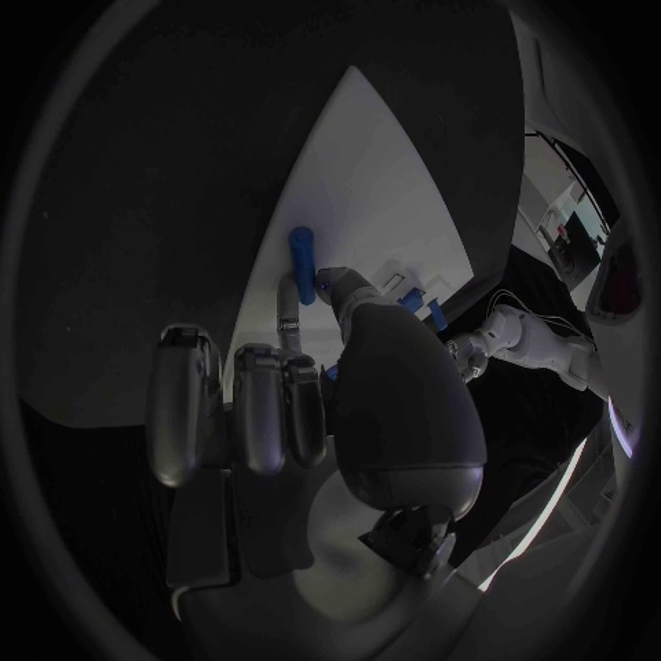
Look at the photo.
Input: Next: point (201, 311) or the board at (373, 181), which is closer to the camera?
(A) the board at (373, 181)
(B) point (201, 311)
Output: (A) the board at (373, 181)
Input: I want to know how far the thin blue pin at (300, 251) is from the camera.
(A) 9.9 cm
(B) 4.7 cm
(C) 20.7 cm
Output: (A) 9.9 cm
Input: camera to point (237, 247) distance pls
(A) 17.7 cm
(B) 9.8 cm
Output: (B) 9.8 cm
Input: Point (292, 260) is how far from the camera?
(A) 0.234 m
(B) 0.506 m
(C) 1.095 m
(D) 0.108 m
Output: (D) 0.108 m
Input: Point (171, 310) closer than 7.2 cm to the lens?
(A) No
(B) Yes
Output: (A) No
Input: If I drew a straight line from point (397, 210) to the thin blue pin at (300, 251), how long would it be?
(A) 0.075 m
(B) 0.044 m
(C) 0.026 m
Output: (A) 0.075 m
